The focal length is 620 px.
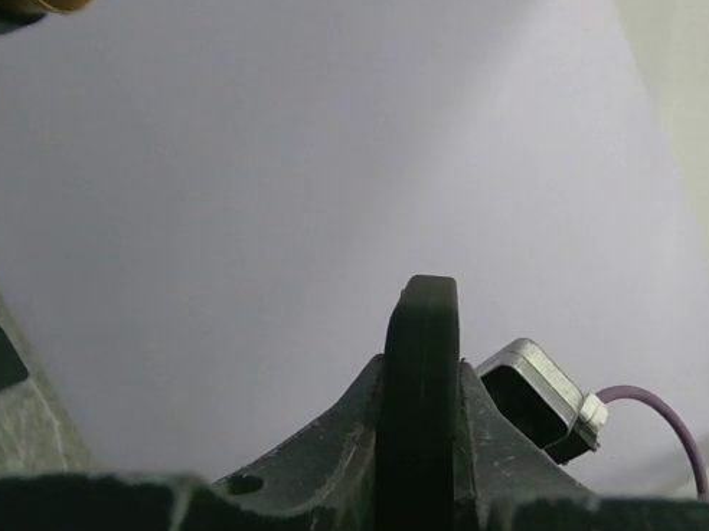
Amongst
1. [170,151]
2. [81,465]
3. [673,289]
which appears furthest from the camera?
[673,289]

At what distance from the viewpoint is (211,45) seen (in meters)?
0.811

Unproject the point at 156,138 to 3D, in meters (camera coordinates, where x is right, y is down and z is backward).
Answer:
(-0.235, -0.153, -0.810)

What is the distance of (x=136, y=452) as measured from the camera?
31.76 inches

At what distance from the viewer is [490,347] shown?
0.839m

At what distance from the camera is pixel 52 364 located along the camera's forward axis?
0.802 m

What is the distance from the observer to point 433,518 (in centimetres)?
9.3

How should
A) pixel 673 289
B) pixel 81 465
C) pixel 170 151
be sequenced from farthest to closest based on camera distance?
pixel 673 289
pixel 170 151
pixel 81 465

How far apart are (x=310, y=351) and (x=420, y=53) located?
413 mm

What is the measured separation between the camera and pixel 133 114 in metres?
0.809

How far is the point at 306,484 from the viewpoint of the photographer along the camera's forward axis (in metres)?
0.077

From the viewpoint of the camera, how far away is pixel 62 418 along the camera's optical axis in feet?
2.481

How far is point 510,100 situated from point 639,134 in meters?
0.205

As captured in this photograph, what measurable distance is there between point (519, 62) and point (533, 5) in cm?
8.2

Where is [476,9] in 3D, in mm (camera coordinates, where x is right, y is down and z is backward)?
(164, -341, -828)

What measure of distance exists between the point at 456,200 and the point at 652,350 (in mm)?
377

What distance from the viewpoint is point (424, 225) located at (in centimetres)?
82.3

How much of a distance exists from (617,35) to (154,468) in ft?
2.793

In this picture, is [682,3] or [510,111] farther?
[682,3]

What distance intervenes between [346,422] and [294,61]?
769 mm

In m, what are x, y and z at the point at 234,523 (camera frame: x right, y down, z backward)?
(-0.008, 0.017, -0.043)

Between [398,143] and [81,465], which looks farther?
[398,143]

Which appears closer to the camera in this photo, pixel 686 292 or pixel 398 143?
pixel 398 143
